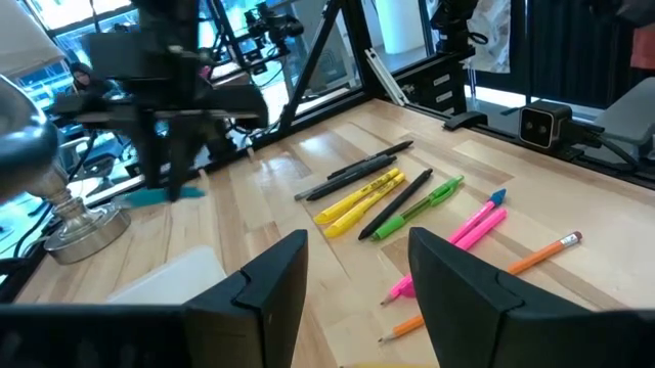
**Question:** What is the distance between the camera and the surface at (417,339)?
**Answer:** approximately 248 millimeters

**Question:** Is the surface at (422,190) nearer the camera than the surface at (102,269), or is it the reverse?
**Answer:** the surface at (422,190)

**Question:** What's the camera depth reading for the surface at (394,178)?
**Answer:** approximately 432 millimeters

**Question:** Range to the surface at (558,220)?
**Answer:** approximately 302 millimeters

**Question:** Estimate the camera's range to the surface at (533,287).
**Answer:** approximately 66 millimeters

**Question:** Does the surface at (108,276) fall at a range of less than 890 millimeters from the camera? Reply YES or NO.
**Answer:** YES

